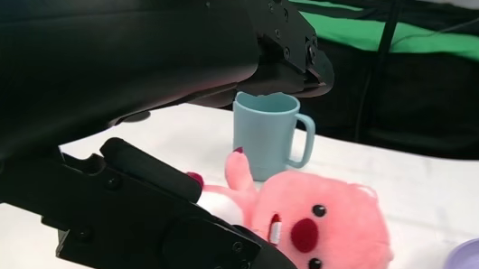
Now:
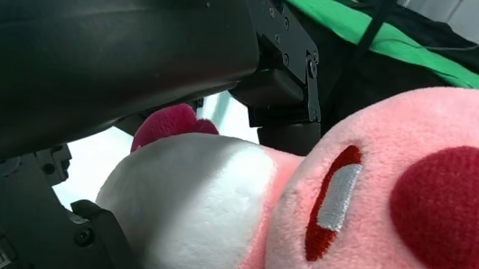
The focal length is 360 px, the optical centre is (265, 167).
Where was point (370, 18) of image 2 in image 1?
[383, 24]
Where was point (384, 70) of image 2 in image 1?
[408, 65]
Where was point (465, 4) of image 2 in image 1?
out of view
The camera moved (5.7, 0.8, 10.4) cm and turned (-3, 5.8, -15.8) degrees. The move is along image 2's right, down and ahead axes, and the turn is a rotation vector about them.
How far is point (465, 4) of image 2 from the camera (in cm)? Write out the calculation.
In image 1: out of view, so can't triangulate
Estimated depth ~ 167.7 cm
